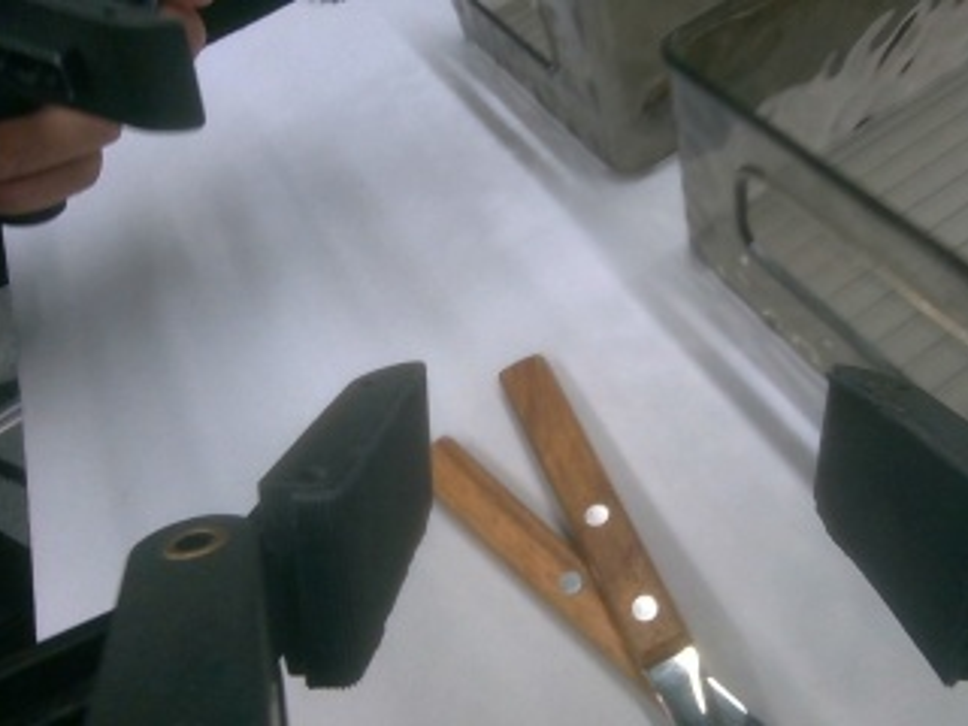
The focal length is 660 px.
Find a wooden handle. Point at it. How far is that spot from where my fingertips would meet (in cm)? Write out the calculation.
Where the fingertips would meet: pixel (616, 401), depth ~ 11.2 cm
Wooden handle: pixel (633, 594), depth ~ 15.3 cm
Forward = object depth - fingertip depth = 15.3 - 11.2 = 4.1 cm
Right of the fingertips ~ 0.7 cm
Down from the fingertips ~ 4.7 cm
Total distance = sqrt(forward**2 + right**2 + down**2) = sqrt(4.1**2 + 0.7**2 + 4.7**2) = 6.3 cm
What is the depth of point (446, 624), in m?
0.178
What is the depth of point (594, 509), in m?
0.168
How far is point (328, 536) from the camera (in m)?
0.065
